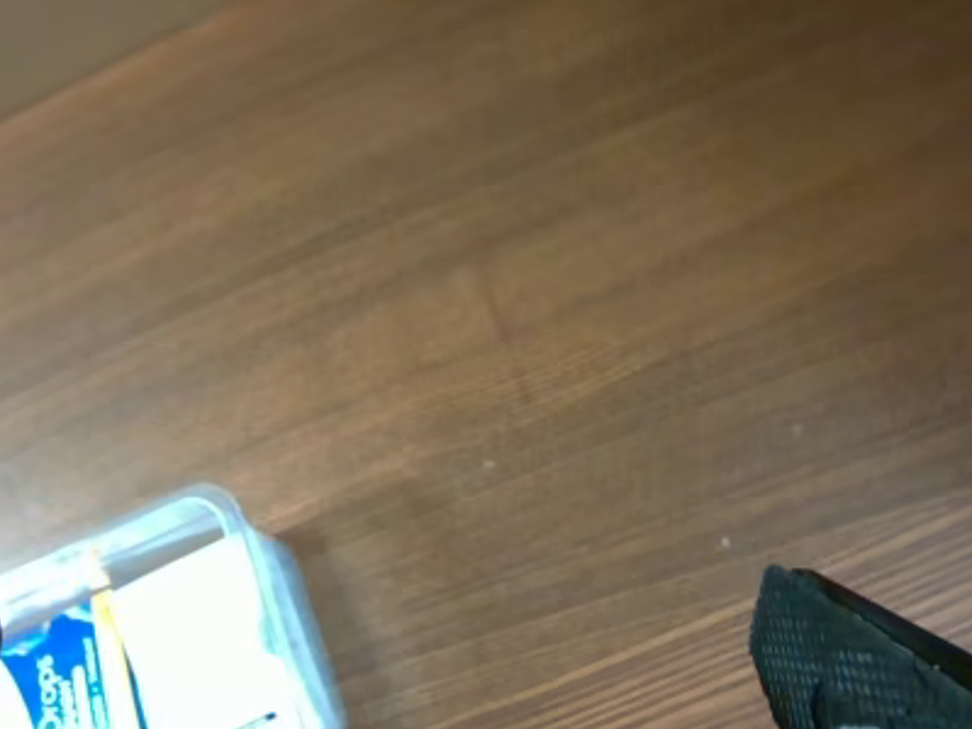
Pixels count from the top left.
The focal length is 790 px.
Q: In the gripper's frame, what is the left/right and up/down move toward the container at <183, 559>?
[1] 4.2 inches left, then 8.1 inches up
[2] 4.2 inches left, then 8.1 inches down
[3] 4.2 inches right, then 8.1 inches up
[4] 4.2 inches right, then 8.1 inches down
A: 2
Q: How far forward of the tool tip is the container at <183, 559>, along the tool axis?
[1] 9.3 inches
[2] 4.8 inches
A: 1
